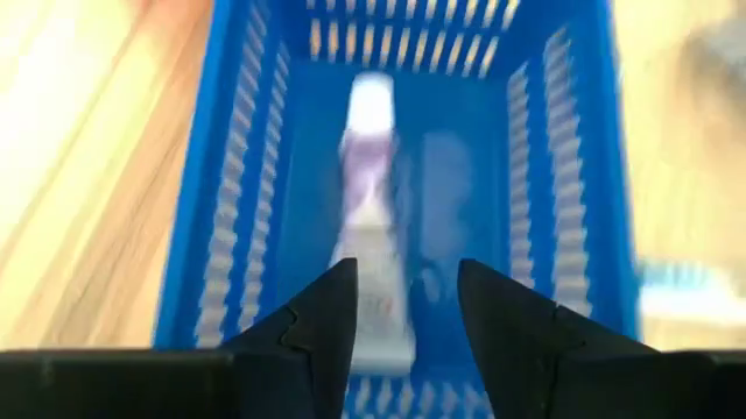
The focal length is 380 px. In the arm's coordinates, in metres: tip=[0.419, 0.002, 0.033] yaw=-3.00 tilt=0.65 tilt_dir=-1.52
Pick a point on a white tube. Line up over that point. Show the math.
White tube: pixel (372, 233)
Spot straight below the gripper: (404, 284)
Offset right in the image ≈ -0.011 m
Offset up in the image ≈ 0.016 m
Image right, in the arm's axes = (cos(yaw), sin(yaw)) = (cos(-3.00), sin(-3.00)) = (-0.990, -0.141)
Image up, in the arm's axes = (-sin(yaw), cos(yaw)) = (0.141, -0.990)
Move = offset right × image right + offset up × image up = -0.011 × (-0.990, -0.141) + 0.016 × (0.141, -0.990) = (0.013, -0.014) m
New position = tip + move = (0.419, 0.002) + (0.013, -0.014) = (0.432, -0.012) m
Distance to move = √(0.013² + (-0.014)²) = 0.019 m
Already lined up (within 0.02 m)? 0.019 < 0.02, so yes
